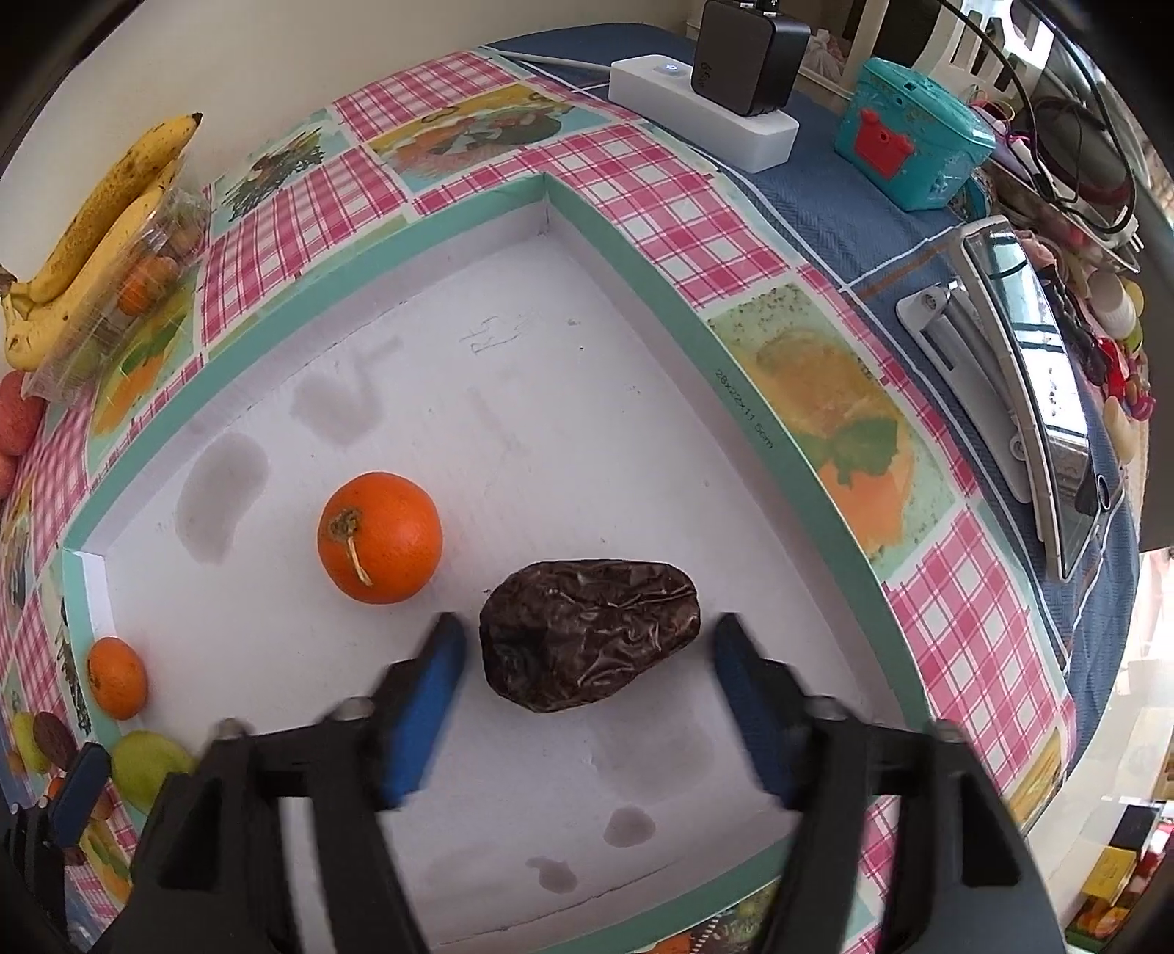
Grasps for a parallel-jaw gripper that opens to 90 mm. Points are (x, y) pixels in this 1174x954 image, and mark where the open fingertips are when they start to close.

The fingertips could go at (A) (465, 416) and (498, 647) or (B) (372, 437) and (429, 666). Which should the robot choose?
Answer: B

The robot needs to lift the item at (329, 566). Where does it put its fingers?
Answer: [[365, 638], [429, 454]]

